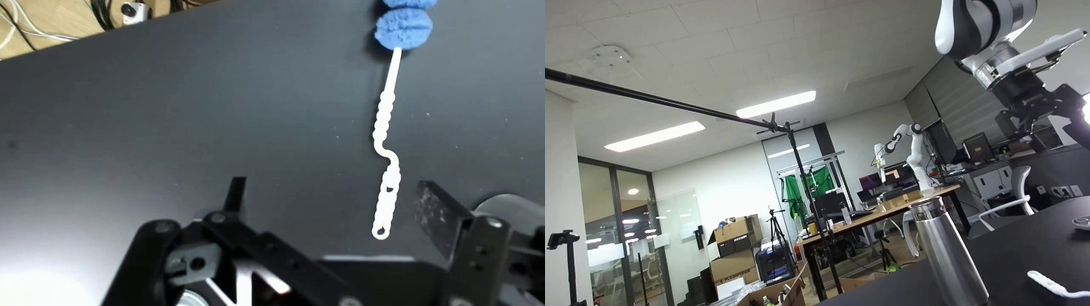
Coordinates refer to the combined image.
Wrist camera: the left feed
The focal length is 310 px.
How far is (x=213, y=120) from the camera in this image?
439 mm

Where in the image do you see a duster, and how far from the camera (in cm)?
(383, 124), 41.8 cm

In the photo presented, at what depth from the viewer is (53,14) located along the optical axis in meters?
1.233

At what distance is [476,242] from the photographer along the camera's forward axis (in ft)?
0.315

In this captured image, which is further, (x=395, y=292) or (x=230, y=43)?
(x=230, y=43)

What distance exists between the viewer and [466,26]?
15.73 inches

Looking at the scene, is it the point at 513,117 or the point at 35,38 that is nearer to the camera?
the point at 513,117

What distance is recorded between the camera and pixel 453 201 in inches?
5.22

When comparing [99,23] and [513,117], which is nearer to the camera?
[513,117]

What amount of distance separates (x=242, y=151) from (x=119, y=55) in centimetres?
21.8

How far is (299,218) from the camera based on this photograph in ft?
1.477

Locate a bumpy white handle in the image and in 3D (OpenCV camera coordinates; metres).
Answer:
(385,204), at (0.155, 0.069, 0.438)

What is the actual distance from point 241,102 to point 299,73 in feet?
0.292

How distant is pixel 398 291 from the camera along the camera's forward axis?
0.084 metres

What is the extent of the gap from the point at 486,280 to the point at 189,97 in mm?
414

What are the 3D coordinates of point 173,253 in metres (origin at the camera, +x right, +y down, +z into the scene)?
(-0.031, 0.031, 0.098)

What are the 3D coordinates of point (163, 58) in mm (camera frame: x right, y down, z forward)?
(-152, -133, 434)

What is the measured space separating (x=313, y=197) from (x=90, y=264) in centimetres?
35.9

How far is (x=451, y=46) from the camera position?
0.404 m
